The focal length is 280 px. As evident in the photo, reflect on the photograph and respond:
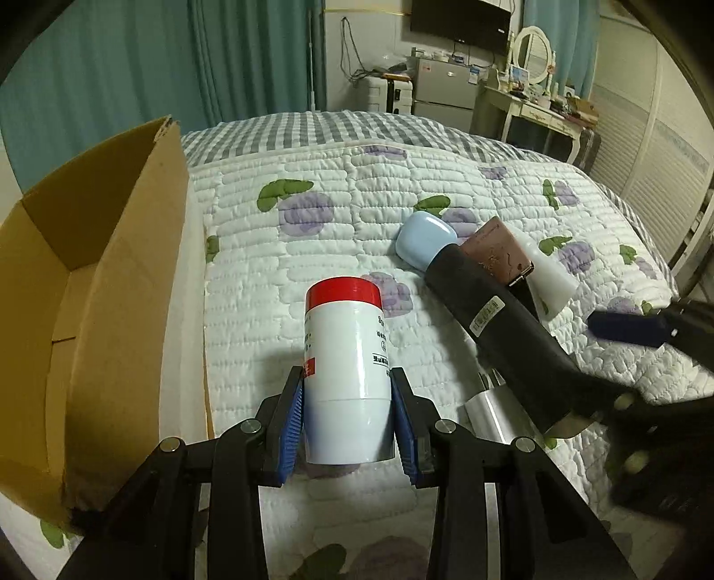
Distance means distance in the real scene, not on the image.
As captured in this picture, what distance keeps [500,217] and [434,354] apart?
0.18 metres

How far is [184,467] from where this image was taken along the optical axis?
0.193 feet

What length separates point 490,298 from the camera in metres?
0.16

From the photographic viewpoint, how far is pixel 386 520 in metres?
0.11

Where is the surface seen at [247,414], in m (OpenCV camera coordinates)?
(-0.058, 0.065, 0.148)

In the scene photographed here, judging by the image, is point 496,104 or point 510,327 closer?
point 510,327

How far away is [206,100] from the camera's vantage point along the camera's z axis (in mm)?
1407

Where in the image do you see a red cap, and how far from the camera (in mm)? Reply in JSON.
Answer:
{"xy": [343, 292], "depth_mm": 112}

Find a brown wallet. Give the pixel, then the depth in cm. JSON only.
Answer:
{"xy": [498, 254], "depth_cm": 18.6}

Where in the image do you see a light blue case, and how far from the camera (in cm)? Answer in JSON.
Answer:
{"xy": [424, 238], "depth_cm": 21.8}

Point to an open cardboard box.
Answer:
(89, 285)

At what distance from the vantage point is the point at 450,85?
1.16 m

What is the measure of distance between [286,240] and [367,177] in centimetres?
9.5

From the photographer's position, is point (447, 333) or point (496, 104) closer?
point (447, 333)

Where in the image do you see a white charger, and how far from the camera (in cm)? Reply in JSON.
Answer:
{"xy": [488, 410], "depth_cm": 14.0}

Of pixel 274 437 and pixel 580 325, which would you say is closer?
pixel 274 437

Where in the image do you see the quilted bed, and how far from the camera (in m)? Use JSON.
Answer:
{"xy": [338, 209], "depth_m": 0.227}

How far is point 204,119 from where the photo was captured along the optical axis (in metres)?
1.52

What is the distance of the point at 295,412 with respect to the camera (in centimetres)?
9.2

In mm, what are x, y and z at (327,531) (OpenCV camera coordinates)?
(-10, 118, 108)

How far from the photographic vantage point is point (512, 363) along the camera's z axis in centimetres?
13.6

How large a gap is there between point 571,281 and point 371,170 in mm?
206

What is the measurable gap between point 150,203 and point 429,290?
0.643 feet
